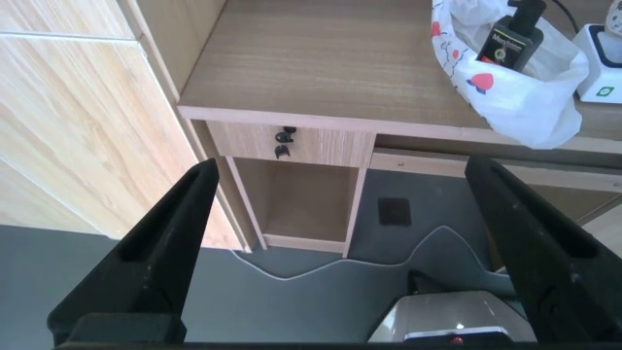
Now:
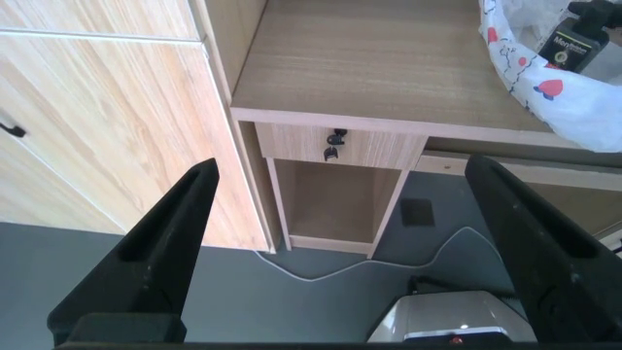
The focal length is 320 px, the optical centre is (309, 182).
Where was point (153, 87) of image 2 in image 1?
[99, 86]
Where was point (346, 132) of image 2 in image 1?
[295, 130]
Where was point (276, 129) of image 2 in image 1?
[228, 128]
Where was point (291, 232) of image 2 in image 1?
[264, 231]
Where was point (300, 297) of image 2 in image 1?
[274, 295]
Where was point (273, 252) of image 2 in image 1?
[248, 251]
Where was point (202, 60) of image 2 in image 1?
[141, 59]
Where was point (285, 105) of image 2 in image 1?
[231, 103]
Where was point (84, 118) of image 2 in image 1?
[37, 116]
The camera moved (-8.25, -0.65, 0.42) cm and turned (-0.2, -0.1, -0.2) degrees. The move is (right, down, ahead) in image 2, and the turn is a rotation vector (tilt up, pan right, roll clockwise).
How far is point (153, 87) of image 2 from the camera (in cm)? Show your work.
In image 1: (99, 86)
Lens distortion: small
Without the rotation = (99, 86) rotated by (0.2, 0.1, 0.2) degrees = (100, 84)
Shift in x = 100 − 153 = -53 px
Pixels from centre = 100 − 309 = -209 px
Depth = (focal length × move right − pixels from centre × move ahead) / shift = (320 × (-8.25) − (-209) × 0.42) / (-53) = (-2640 − (-87.78)) / (-53) = -2552.22 / (-53) = 48.2 cm
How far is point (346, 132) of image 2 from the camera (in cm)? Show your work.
In image 1: (295, 130)
Lens distortion: small
Without the rotation = (295, 130) rotated by (0.2, 0.1, 0.2) degrees = (296, 129)
Shift in x = 296 − 346 = -50 px
Pixels from centre = 296 − 309 = -13 px
Depth = (focal length × move right − pixels from centre × move ahead) / shift = (320 × (-8.25) − (-13) × 0.42) / (-50) = (-2640 − (-5.46)) / (-50) = -2634.54 / (-50) = 52.7 cm
